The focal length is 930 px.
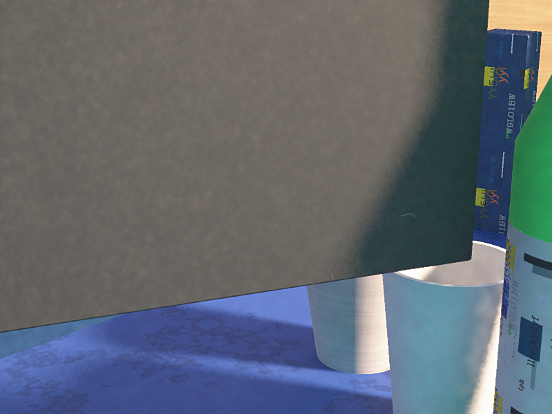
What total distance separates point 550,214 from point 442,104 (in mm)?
67

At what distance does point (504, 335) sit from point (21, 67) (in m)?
0.247

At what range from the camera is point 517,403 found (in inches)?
16.87

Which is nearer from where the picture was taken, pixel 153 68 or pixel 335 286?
pixel 153 68

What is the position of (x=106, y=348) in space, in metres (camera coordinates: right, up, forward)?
(-0.116, -0.097, 0.641)

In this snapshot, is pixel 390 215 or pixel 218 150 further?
pixel 390 215

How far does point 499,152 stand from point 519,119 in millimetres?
37

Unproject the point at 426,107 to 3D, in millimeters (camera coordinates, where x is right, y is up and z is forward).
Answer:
(66, 43, 410)

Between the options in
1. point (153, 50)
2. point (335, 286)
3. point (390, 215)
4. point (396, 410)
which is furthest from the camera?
point (335, 286)

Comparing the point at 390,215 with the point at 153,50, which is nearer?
the point at 153,50

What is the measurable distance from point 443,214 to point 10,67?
20.3cm

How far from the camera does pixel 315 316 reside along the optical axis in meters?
0.609

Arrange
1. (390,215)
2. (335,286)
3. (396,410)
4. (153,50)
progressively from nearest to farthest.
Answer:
(153,50), (390,215), (396,410), (335,286)

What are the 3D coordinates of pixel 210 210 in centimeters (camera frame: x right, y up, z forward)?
(-2.7, -0.1, 38.3)

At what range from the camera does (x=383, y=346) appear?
0.599m

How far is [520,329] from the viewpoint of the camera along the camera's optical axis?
0.420 m

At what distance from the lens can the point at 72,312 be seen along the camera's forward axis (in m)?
0.372

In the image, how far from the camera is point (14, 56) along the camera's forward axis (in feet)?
1.103

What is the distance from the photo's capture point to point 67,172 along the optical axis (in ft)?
1.166

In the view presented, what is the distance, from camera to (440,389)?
1.635ft

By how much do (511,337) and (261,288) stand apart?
0.391 ft

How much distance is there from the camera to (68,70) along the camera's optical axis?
0.345m

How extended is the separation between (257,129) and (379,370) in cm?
27.5
